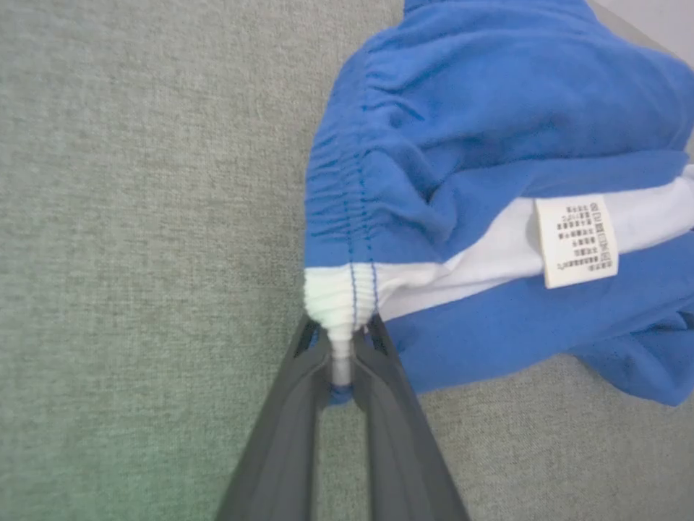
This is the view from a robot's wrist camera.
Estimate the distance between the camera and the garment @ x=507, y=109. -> 87 mm.
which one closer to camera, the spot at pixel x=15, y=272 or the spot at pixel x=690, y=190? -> The spot at pixel x=15, y=272.
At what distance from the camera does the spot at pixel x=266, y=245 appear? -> 112 mm.
